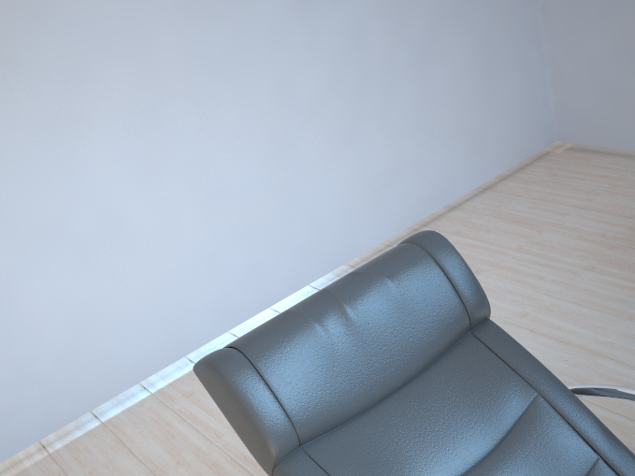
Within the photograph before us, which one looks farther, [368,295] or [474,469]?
[368,295]

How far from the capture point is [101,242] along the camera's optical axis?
3.48 m

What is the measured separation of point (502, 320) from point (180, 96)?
166cm

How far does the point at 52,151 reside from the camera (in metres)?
3.29

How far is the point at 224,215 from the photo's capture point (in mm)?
3805

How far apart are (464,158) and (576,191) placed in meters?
0.62

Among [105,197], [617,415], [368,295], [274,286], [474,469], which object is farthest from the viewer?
[274,286]

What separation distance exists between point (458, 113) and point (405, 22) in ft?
2.02

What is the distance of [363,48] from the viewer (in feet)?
13.4

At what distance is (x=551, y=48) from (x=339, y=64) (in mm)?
1476

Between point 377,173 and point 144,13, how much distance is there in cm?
146

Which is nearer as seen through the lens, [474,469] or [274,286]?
[474,469]

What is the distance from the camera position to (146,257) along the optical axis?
3613mm

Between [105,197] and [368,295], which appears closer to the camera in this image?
[368,295]

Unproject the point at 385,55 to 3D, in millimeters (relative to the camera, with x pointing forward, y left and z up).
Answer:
(4167, -338, 903)

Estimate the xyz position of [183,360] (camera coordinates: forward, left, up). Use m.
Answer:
(3.82, 0.62, -0.57)

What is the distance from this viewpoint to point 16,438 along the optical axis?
11.2ft

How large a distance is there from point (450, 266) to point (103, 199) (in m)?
1.82

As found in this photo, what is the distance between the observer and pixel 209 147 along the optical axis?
3.69m

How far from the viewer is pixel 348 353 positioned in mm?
1974

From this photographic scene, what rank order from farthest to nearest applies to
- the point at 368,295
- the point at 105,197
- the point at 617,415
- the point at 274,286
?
the point at 274,286 → the point at 105,197 → the point at 617,415 → the point at 368,295

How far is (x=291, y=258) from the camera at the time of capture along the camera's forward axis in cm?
407

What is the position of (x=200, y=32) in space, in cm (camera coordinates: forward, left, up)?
(356, 50, 87)
